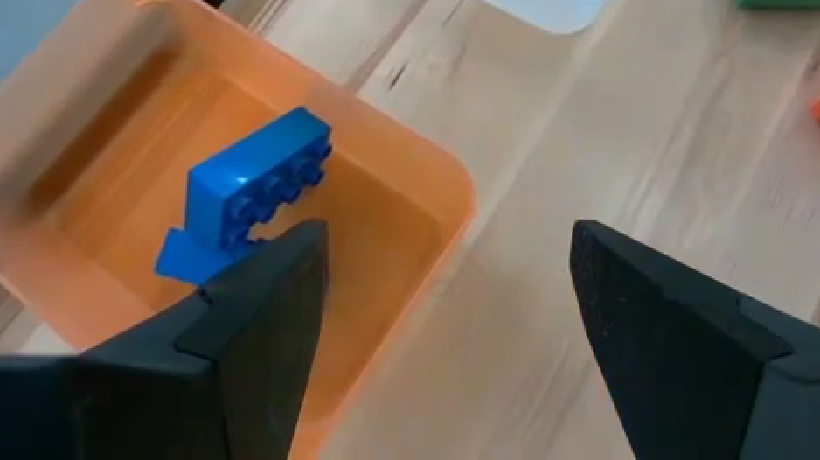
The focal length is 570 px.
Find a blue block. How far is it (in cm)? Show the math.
Location: (250, 188)
Edges: (188, 231), (321, 121)
Apparent size = sqrt((321 - 188)^2 + (231 - 121)^2) = 173 px
Physical size ≈ 7.0 cm
Distance from the camera = focal length * physical size / apparent size = 570 * 7.0 / 173 = 23.1 cm
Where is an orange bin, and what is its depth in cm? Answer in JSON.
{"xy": [53, 163], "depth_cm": 26.7}
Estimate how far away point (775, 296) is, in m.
0.237
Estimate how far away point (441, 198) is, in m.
0.255
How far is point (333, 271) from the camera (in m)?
0.254
